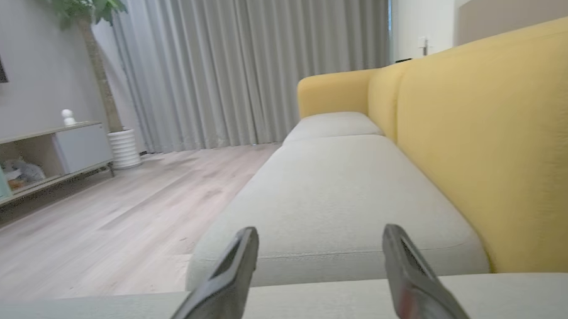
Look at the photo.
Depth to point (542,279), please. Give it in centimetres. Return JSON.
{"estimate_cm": 33}
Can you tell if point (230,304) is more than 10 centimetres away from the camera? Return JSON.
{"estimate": false}
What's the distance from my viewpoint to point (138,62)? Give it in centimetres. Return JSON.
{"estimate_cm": 380}
